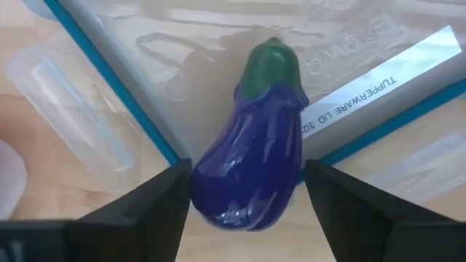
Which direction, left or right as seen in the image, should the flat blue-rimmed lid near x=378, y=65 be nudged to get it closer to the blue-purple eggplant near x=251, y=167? left
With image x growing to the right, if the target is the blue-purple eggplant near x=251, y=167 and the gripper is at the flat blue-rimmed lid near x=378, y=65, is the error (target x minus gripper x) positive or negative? negative
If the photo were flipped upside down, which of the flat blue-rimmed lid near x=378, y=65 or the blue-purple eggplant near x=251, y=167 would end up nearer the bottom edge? the flat blue-rimmed lid
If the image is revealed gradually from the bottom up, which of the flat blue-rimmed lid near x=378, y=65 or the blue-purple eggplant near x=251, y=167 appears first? the blue-purple eggplant
